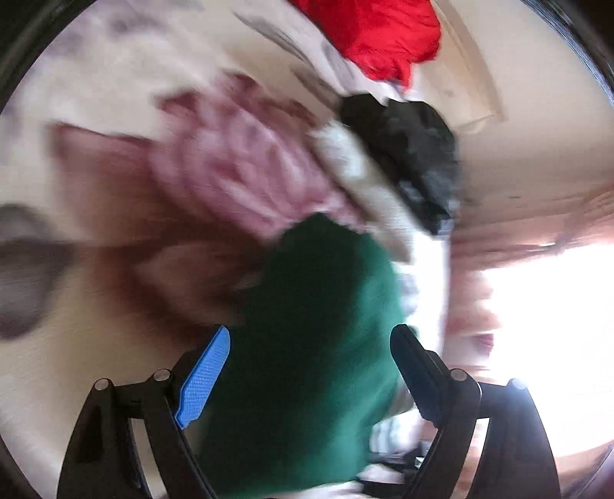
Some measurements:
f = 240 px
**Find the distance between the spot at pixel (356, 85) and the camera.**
511 millimetres.

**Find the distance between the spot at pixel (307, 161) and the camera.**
315 millimetres.

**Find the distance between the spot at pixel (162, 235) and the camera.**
168 millimetres.

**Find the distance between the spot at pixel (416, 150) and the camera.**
296 millimetres.

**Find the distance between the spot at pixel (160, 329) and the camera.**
155 millimetres.

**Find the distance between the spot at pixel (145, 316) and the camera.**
148 millimetres.

